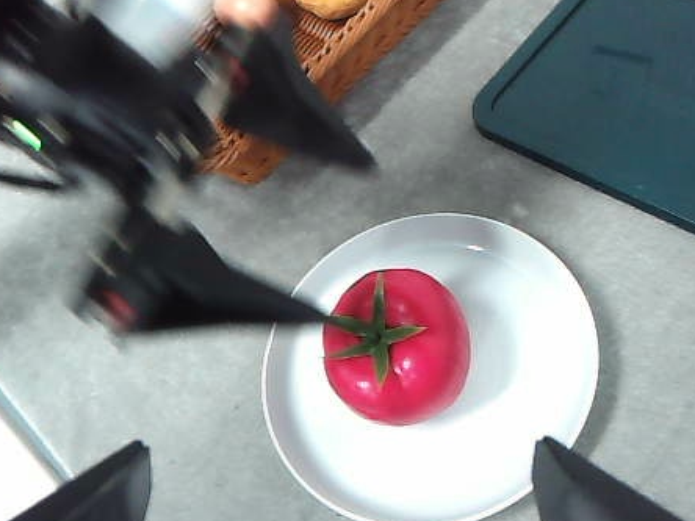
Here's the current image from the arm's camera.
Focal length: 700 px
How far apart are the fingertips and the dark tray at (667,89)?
39.4 cm.
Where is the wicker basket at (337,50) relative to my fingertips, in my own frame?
The move is 0.3 cm left, 5.2 cm up and 37.8 cm forward.
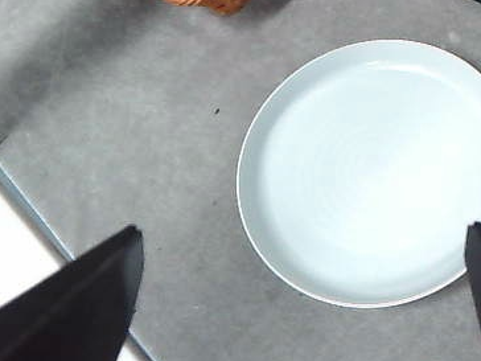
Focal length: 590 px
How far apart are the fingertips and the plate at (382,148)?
28.3 cm.
